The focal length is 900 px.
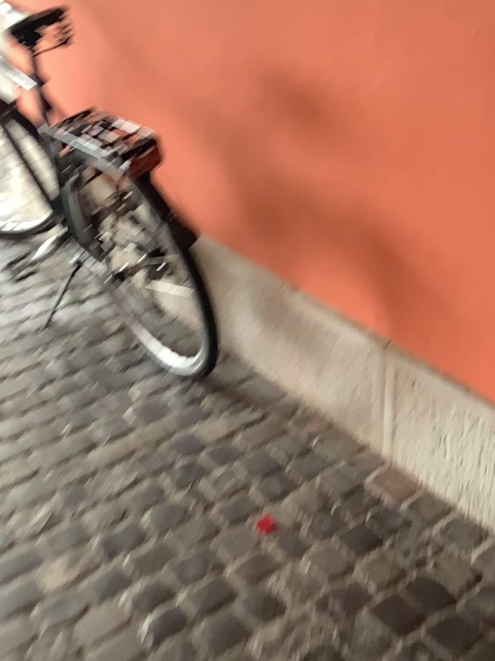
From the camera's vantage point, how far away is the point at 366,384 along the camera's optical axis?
2.17 metres

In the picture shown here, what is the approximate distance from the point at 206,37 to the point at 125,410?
1.02 meters

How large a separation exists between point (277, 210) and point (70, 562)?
0.96 metres

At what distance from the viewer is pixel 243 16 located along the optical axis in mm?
2077

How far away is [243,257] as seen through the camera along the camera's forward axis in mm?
2434

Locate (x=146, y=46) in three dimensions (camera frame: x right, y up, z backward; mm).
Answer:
(-279, 785, -2466)

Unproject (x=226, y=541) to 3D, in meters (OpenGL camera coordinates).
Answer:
(-0.04, -0.47, -2.05)

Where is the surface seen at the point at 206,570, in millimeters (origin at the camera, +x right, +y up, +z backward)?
(-89, -517, -1972)

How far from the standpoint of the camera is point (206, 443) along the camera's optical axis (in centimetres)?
236

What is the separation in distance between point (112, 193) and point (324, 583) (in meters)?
1.18

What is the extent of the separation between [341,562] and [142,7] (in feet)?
5.00

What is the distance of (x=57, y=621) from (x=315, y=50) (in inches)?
51.6

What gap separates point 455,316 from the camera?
1861mm

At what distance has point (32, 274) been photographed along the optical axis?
3234 mm

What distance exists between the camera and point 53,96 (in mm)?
2883

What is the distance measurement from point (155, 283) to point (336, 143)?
0.67 meters

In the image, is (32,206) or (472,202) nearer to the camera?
(472,202)

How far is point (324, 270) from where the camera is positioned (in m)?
2.17

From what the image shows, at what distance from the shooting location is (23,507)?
7.18 feet
